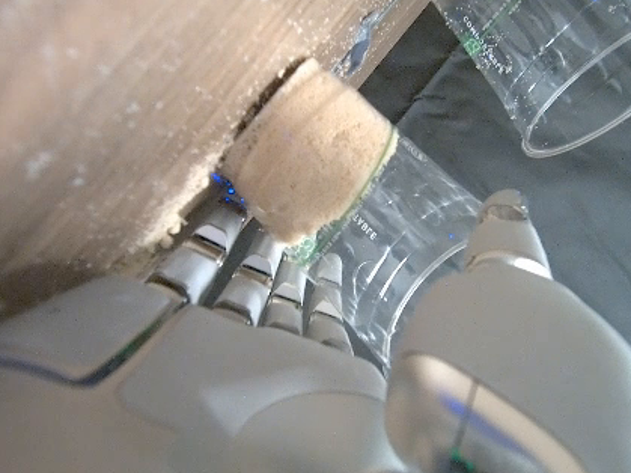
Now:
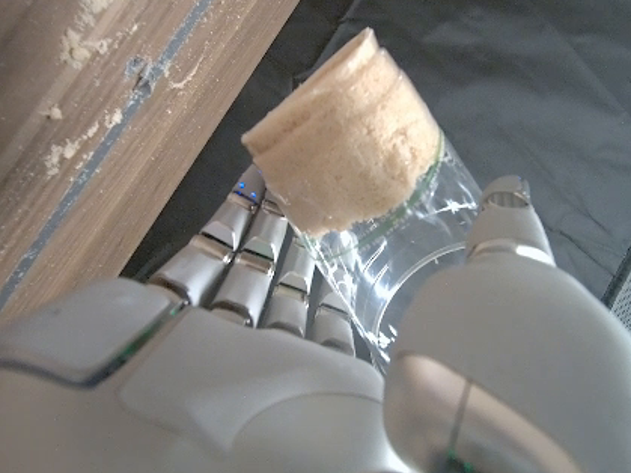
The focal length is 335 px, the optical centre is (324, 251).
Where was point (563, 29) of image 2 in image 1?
out of view
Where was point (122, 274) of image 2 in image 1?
hidden
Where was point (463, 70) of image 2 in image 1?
[553, 163]
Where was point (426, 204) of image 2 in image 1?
moved
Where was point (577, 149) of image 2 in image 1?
out of view
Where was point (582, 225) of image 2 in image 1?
out of view
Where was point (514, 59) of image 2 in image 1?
[618, 156]
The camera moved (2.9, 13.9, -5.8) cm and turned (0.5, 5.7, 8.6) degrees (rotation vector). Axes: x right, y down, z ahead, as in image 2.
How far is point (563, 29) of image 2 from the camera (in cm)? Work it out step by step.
Same point in image 1: out of view, so can't triangulate
Estimated depth ≈ 67.0 cm
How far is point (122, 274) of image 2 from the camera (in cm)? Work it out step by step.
Same point in image 1: hidden, so can't triangulate
Estimated depth ≈ 51.4 cm
